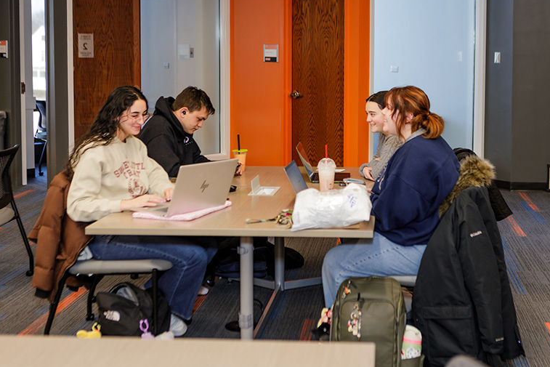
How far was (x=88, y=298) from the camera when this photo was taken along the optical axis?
2631mm

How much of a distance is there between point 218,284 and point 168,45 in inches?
117

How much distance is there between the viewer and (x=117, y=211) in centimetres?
213

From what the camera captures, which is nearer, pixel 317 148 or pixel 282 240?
pixel 282 240

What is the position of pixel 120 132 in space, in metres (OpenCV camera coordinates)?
(-0.66, -0.22, 2.44)

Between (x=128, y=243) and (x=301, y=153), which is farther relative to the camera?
(x=301, y=153)

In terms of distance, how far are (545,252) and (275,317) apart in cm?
209

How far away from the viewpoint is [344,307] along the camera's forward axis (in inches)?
76.7

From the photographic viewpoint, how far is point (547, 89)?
237 inches

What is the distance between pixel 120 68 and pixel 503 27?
3941mm

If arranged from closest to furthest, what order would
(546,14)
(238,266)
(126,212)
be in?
(126,212) < (238,266) < (546,14)

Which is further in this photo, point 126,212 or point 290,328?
point 290,328

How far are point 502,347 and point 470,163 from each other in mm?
645

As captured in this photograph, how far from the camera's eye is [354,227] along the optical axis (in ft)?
6.20

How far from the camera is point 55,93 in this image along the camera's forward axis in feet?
16.6

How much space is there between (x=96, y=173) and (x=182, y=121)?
1.08 metres

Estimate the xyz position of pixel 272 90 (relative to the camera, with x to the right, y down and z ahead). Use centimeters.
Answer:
(-3, -106, 658)

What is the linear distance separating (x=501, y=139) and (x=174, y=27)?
362 centimetres

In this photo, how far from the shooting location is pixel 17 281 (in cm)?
329

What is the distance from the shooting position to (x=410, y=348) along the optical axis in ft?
6.42

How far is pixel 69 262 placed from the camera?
210 centimetres

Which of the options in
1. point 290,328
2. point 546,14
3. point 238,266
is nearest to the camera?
point 290,328

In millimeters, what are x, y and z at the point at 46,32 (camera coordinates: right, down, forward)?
(-2015, -1335, 5064)
